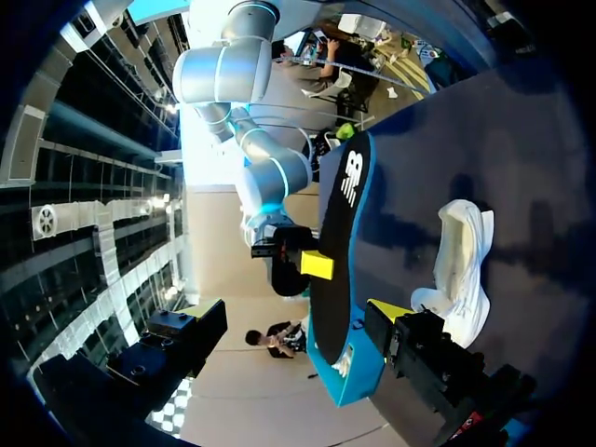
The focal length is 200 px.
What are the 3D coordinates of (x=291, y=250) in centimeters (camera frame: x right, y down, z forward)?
(-0.6, 2.9, 25.8)

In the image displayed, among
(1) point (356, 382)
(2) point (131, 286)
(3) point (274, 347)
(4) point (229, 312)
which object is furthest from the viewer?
(2) point (131, 286)

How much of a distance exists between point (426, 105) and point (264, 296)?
2811mm

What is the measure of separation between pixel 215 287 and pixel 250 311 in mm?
598

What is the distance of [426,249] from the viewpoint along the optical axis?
387 millimetres

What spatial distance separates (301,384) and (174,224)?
6.292m

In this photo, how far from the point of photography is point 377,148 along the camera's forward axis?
1.836 ft

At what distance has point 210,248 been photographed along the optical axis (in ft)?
7.620

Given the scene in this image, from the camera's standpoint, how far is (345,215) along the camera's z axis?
0.599 feet

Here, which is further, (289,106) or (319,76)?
(289,106)

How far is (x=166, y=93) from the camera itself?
12.459 feet

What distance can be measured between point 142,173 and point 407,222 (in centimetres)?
652.0

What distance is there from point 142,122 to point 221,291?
16.340 feet

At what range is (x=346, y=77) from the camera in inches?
55.13

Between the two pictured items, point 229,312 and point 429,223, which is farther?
point 229,312

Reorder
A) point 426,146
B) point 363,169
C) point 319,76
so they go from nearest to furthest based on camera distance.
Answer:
1. point 363,169
2. point 426,146
3. point 319,76

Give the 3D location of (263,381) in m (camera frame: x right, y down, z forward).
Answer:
(-0.366, 1.693, 1.676)

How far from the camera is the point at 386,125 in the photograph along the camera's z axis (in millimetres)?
499

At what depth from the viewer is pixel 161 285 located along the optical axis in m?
5.413

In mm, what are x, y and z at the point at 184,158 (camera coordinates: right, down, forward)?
(-1071, -669, 1595)

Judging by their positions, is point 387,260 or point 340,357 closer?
point 340,357

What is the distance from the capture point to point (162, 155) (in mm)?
4649

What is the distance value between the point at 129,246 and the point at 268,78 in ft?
19.118
